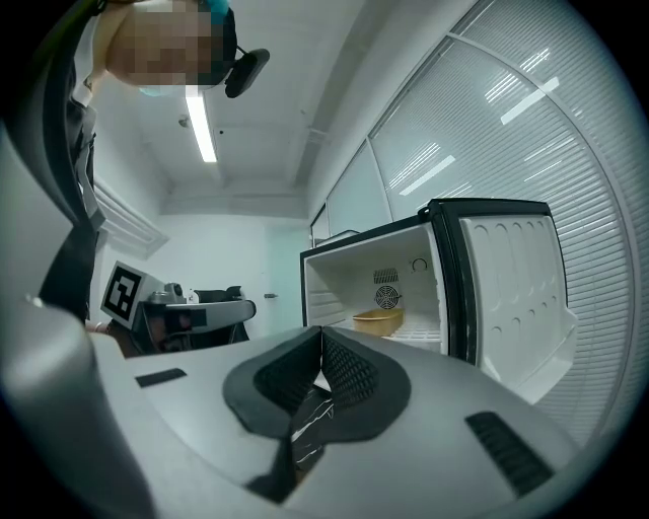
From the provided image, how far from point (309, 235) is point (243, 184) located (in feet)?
5.839

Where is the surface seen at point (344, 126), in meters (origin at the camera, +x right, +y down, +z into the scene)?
(0.247, -1.643, 1.591)

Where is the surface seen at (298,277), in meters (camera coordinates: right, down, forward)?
(-0.470, 0.388, 2.717)

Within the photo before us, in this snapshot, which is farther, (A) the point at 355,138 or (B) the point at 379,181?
(A) the point at 355,138

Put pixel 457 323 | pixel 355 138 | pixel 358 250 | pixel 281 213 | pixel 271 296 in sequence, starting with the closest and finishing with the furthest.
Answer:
pixel 457 323, pixel 358 250, pixel 355 138, pixel 271 296, pixel 281 213

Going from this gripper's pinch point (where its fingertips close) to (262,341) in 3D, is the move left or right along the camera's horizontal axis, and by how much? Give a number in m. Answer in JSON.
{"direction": "left", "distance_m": 0.032}

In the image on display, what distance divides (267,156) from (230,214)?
1.288 metres

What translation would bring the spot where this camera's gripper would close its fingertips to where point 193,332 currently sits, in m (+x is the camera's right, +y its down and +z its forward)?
(-0.126, 0.025, 0.010)

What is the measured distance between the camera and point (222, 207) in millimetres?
2574

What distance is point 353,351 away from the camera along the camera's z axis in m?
0.077

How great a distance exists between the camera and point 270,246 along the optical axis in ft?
8.839

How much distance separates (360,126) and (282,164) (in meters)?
1.941

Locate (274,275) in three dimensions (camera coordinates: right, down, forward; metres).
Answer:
(-0.881, 0.341, 2.589)

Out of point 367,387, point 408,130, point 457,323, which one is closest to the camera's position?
point 367,387

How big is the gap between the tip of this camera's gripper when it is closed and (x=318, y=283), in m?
0.416

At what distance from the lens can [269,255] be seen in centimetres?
264.3

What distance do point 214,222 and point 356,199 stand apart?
257.6 cm

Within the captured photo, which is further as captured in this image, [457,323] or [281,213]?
[281,213]

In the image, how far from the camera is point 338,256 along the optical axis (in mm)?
460

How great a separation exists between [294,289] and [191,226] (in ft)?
7.471

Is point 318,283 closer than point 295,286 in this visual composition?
Yes

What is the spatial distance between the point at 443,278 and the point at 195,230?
334.6 cm

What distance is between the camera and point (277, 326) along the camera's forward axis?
7.775ft

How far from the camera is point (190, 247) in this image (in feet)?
7.206

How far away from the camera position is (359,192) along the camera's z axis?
1.369 metres

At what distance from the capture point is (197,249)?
223.6 centimetres

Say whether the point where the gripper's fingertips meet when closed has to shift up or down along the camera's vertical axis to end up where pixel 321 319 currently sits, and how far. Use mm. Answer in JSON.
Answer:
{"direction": "down", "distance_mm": 164}
